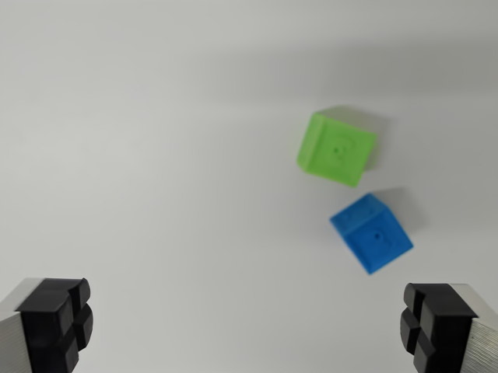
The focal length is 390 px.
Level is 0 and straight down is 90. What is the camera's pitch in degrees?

about 76°

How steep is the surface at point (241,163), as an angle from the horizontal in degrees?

about 0°

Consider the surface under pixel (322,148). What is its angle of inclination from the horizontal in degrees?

about 1°

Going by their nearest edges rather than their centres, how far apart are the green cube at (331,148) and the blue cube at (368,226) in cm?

about 3.3 centimeters

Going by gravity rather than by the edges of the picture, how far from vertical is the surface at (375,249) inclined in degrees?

about 86°

